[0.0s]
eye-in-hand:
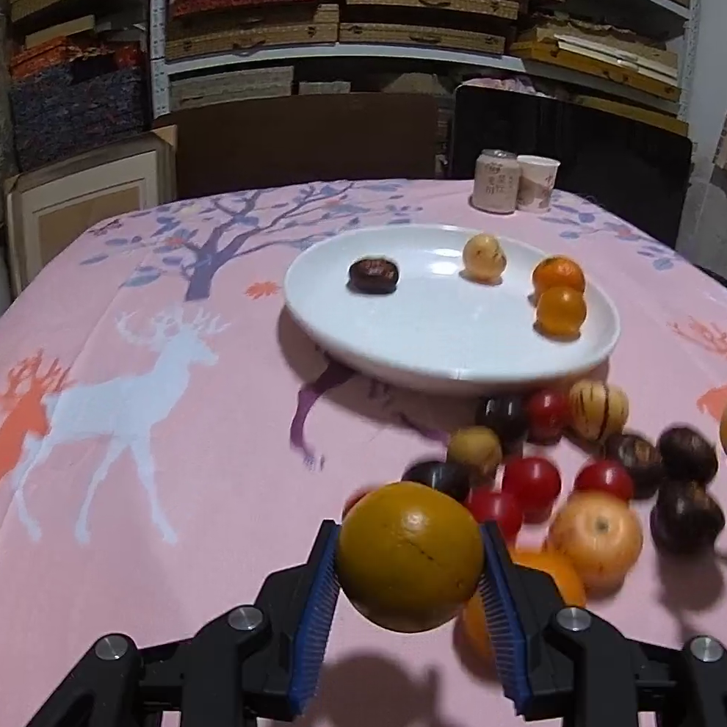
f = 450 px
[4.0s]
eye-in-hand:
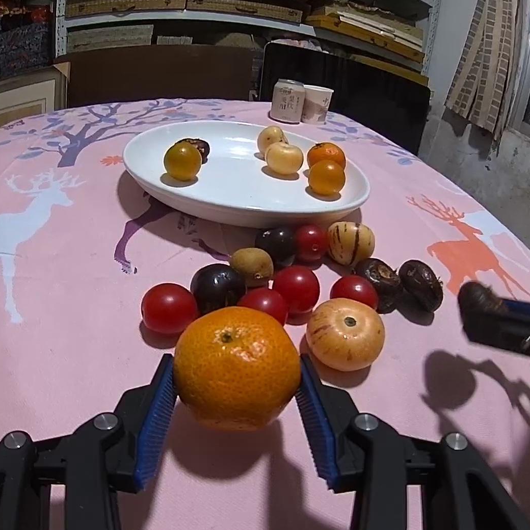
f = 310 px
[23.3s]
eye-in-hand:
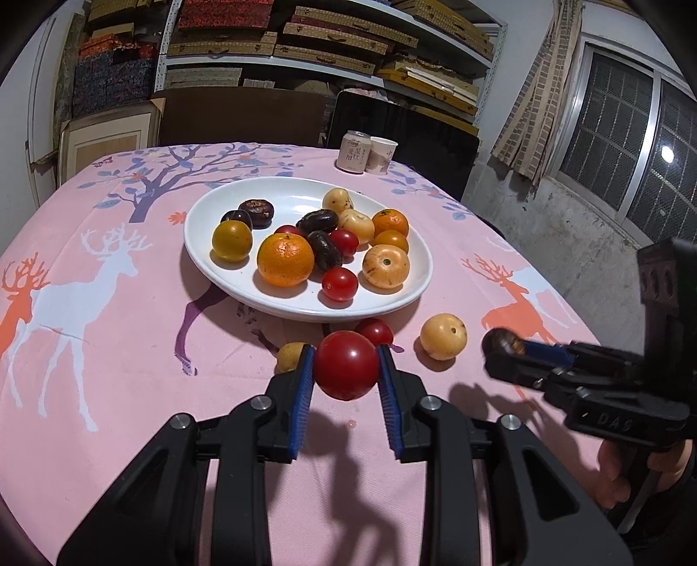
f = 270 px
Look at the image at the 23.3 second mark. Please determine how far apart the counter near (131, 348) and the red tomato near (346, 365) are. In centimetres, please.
16.2
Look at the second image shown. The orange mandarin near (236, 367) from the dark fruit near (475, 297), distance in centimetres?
13.7
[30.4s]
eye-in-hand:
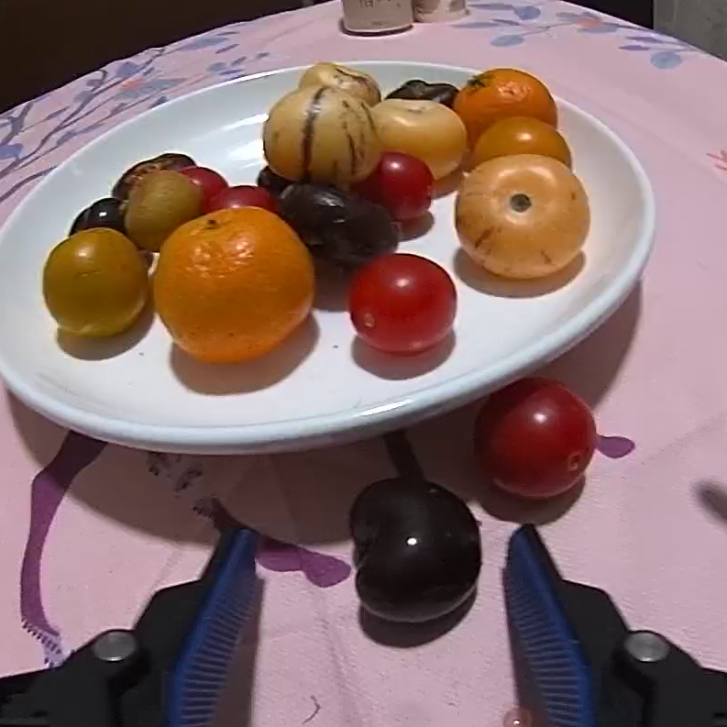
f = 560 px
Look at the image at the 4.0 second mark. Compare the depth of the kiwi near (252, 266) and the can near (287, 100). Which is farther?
can
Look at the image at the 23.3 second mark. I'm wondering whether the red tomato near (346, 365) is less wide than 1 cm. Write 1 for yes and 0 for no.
0
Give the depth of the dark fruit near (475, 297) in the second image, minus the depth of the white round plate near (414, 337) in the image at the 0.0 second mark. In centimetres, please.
-18.6
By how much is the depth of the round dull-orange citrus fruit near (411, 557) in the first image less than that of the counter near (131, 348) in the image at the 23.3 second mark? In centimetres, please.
5.0
